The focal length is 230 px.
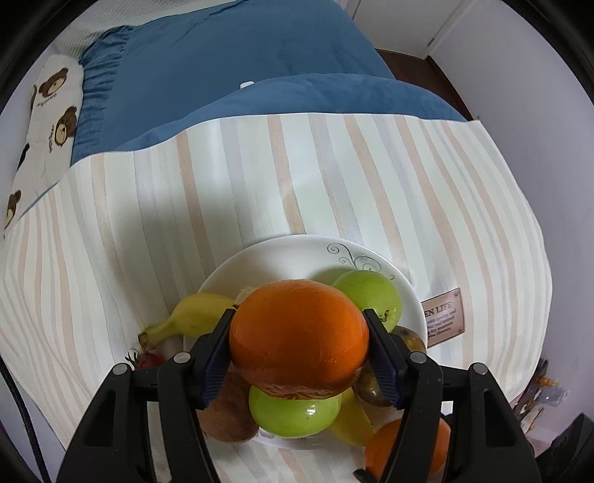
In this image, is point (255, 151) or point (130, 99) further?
point (130, 99)

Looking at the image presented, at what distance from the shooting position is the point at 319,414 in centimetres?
11.1

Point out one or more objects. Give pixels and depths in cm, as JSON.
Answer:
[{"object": "blue quilted cover", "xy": [238, 74], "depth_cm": 51.4}]

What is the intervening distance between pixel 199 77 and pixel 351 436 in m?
0.85

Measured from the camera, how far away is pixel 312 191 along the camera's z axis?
0.18 m

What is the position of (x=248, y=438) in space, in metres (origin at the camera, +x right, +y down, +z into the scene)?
(-0.036, 0.135, 0.121)

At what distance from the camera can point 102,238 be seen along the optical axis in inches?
4.87

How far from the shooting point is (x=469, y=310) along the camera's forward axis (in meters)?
0.17

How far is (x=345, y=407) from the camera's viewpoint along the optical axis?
145 mm

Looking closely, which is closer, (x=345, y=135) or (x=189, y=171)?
(x=189, y=171)

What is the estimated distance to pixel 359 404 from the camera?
0.15 meters

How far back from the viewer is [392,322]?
0.433 feet

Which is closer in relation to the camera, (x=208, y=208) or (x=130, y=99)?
(x=208, y=208)

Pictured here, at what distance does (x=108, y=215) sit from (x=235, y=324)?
0.428 ft

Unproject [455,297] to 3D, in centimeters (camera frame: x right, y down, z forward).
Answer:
(14.7, 4.3, 17.4)

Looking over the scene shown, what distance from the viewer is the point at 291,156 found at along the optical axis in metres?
0.18

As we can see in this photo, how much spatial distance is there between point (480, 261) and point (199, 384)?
0.25 m

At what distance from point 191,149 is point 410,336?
21.2cm
